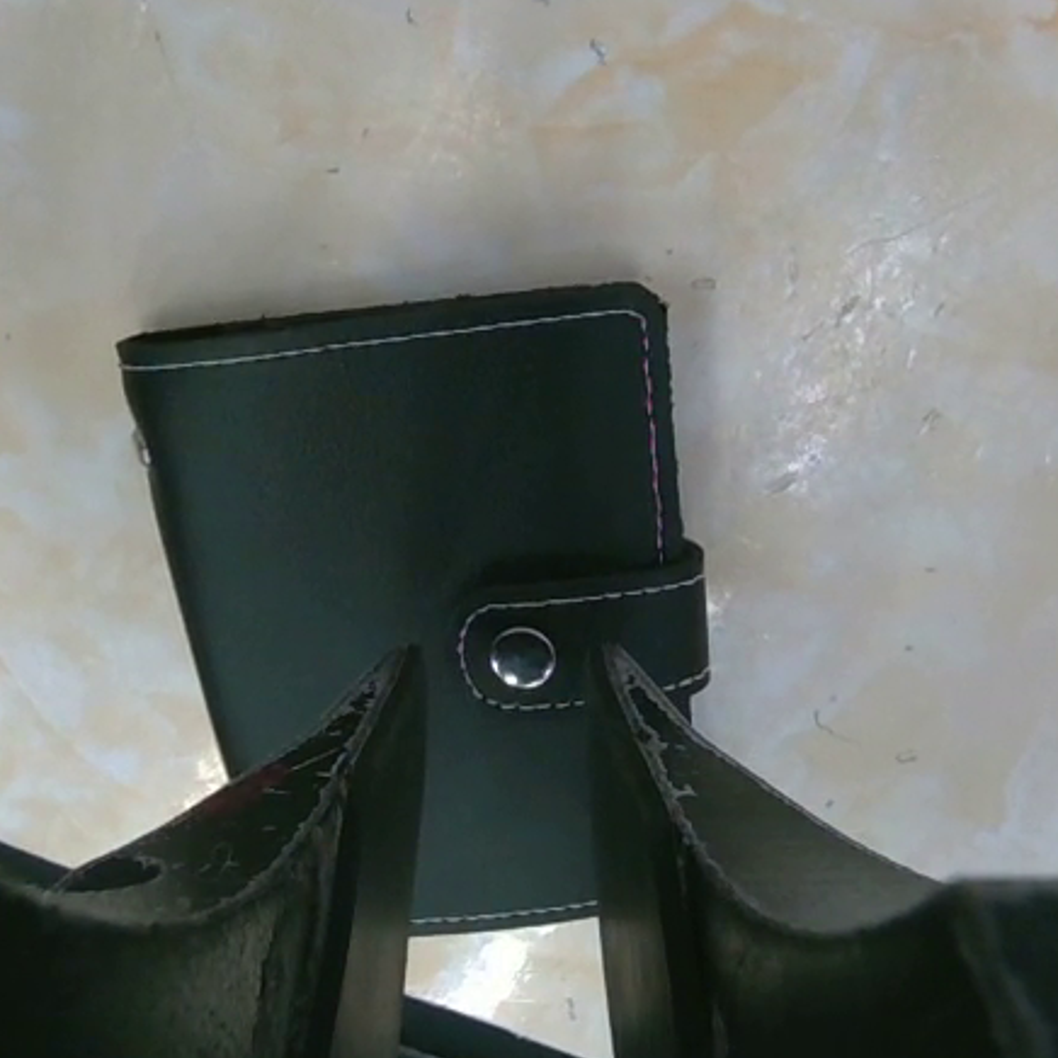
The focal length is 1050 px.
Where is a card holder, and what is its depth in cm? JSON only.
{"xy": [413, 452], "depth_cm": 15.0}
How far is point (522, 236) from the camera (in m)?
0.153
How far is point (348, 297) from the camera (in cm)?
15.7
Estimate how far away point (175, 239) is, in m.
0.155
